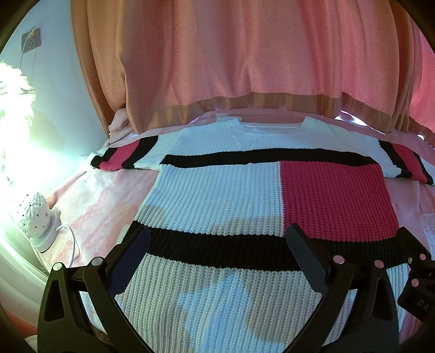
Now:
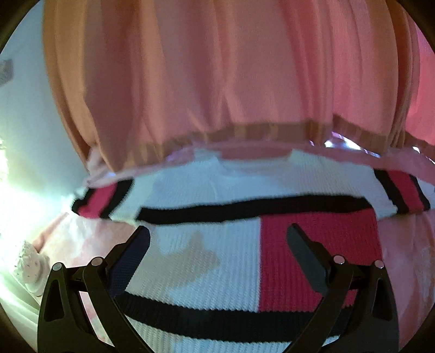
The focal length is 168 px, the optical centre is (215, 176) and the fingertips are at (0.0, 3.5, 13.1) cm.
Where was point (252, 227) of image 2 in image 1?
[273, 168]
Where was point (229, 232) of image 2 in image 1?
[252, 171]
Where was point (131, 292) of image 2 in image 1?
[152, 226]
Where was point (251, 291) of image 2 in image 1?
[275, 217]
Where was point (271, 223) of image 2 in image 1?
[289, 166]
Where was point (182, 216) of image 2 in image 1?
[206, 160]
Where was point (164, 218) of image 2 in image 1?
[188, 162]
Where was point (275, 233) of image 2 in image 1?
[293, 173]
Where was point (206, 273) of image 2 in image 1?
[230, 202]
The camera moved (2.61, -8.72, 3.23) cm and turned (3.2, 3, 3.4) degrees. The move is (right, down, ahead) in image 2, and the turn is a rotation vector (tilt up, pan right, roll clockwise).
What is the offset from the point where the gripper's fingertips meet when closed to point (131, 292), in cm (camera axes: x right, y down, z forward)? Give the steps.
Same point in image 1: (152, 226)
Lens distortion: too large to triangulate
Depth: about 18.9 cm
Right of the camera: about -12.9 cm
Down from the camera: about 18.0 cm
Offset = (right, down, depth) - fingertips = (-12.9, 18.0, 18.9) - (0.0, 3.5, 13.1) = (-12.9, 14.5, 5.8) cm
Between the fingers? no
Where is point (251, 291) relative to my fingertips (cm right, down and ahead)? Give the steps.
Same point in image 1: (275, 217)
Lens distortion: too large to triangulate
Depth: about 17.7 cm
Right of the camera: about 4.6 cm
Down from the camera: about 15.0 cm
Offset = (right, down, depth) - fingertips = (4.6, 15.0, 17.7) - (0.0, 3.5, 13.1) = (4.6, 11.5, 4.6) cm
Between the fingers? no
